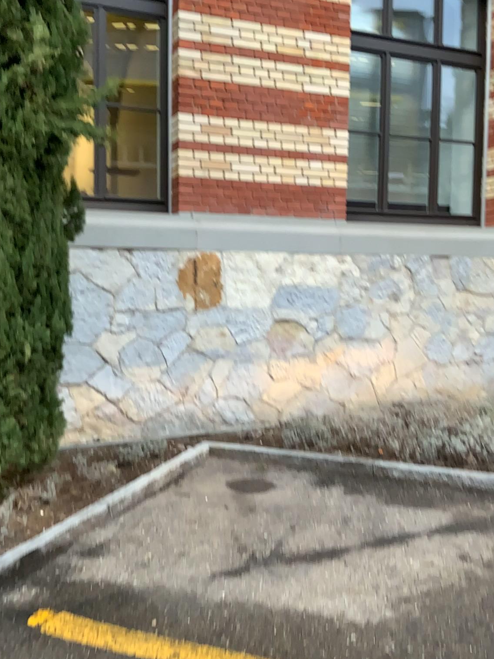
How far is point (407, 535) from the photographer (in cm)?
374

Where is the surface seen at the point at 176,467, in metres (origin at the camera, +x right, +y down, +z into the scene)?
(-0.48, 0.93, 4.75)

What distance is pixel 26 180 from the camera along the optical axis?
3410mm

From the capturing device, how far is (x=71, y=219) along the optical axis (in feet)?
12.9

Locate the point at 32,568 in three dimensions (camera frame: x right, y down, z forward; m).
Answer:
(-1.00, 1.11, 3.29)

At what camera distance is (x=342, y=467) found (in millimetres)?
4832

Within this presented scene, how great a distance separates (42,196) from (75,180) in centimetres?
27

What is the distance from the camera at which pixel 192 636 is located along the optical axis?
110 inches

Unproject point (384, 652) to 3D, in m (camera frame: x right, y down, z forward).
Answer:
(0.52, 1.22, 2.65)

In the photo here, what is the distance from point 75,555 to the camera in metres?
3.45

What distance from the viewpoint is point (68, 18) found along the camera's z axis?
139 inches

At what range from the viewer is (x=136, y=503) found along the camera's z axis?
4.16m

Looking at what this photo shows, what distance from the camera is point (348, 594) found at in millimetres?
3107

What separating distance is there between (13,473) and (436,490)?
2540 millimetres

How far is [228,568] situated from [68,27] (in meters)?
2.81
